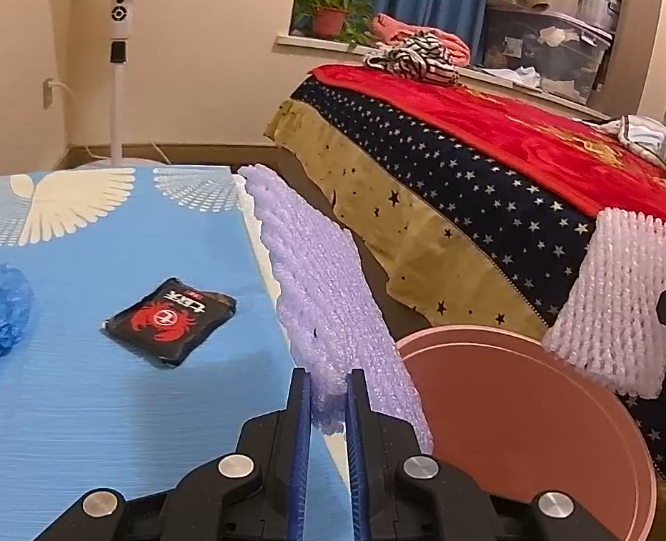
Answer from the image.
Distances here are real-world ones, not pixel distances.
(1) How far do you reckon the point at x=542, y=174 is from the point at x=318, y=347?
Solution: 0.400 m
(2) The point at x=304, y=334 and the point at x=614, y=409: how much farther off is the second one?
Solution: 0.186 m
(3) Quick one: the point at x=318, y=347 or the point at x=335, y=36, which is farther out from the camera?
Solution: The point at x=335, y=36
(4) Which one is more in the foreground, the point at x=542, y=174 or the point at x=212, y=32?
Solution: The point at x=542, y=174
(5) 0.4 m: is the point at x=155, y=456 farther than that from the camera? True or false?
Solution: False
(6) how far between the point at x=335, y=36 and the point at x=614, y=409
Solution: 1.790 m
